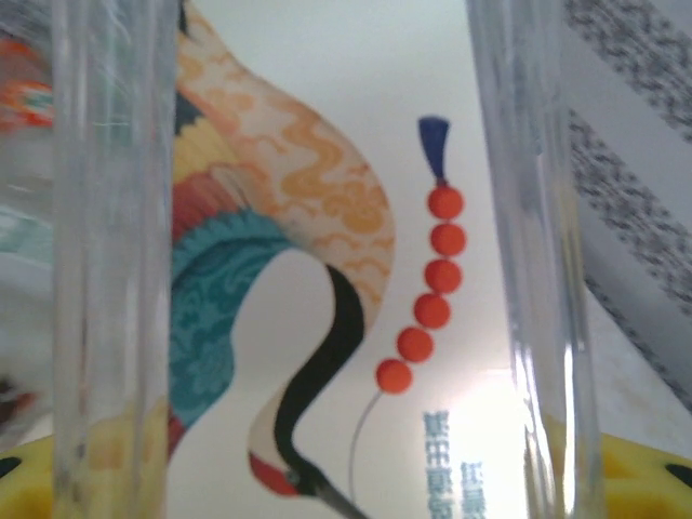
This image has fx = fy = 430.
What's the depth to pixel column 683, row 240?
a) 29.9 cm b) 93.5 cm c) 165.2 cm d) 52.9 cm
d

What is the true 3D distance from pixel column 683, row 240 to pixel column 670, row 62?
a) 13.3 cm b) 21.4 cm
b

Between pixel column 648, row 66 and pixel column 674, row 32, how far is it?
a) 1.9 cm b) 3.7 cm
b

Pixel column 623, row 291 is how far from the camera?
a) 59.9 cm b) 36.3 cm
a

Tell me how far into the scene pixel column 674, row 32 sits, measured from the camera.
a) 31.1 cm b) 48.1 cm c) 74.4 cm
b

